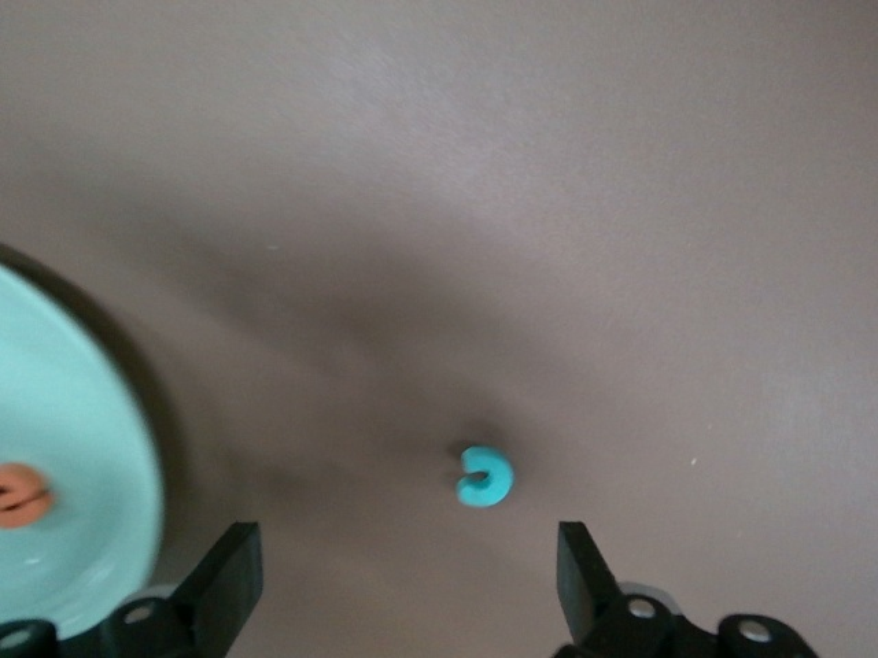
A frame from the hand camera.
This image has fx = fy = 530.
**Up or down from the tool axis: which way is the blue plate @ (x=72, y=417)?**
Go up.

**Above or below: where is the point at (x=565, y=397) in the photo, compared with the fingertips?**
In the photo, the point at (x=565, y=397) is above the fingertips.

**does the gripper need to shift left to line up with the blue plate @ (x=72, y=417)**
yes

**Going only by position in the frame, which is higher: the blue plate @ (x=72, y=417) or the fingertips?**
In the frame, the blue plate @ (x=72, y=417) appears higher than the fingertips.

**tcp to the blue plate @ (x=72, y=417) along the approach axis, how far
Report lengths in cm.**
The blue plate @ (x=72, y=417): 4.7 cm.

